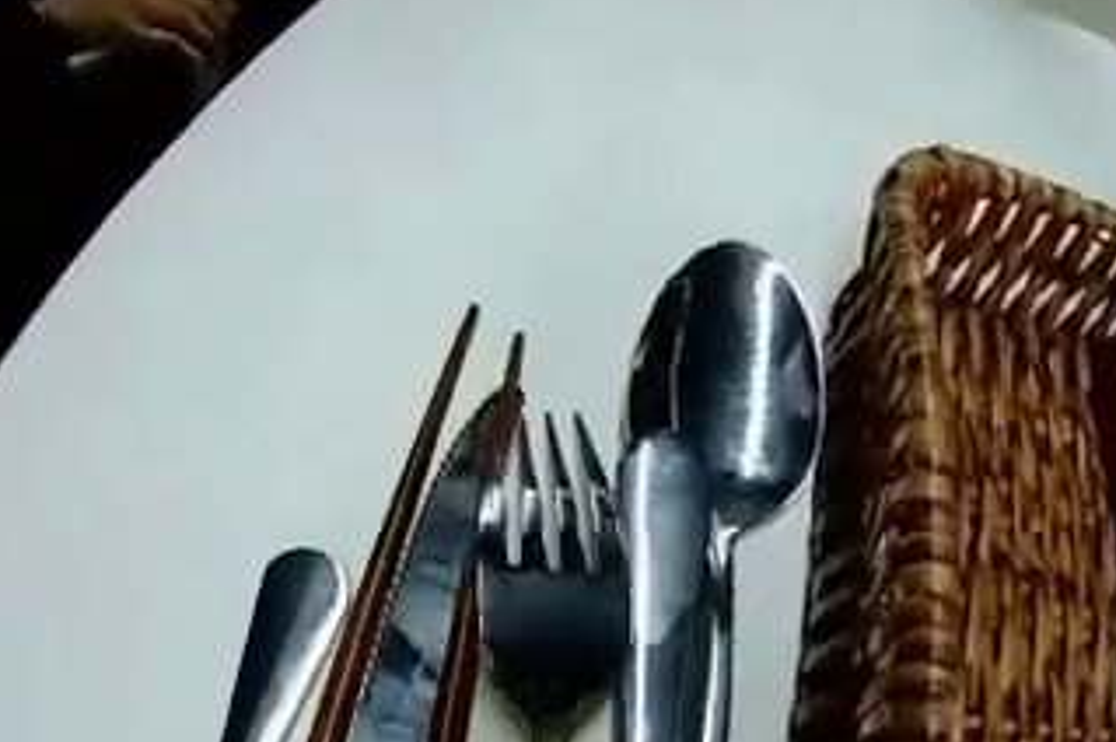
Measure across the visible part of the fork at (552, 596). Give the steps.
Real span ≈ 2.6 cm
Opposite edges: (481, 596), (624, 596)
Apparent span = 624 − 481 = 143 px
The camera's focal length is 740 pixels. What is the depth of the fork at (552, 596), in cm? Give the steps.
Distance from the camera = focal length × real span ÷ apparent span = 740 × 2.6 ÷ 143 = 13.5 cm
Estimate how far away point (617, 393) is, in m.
0.168
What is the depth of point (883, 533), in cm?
10.6
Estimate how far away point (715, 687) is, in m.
0.130
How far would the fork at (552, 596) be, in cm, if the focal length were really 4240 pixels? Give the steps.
Distance from the camera = focal length × real span ÷ apparent span = 4240 × 2.6 ÷ 143 = 77.1 cm
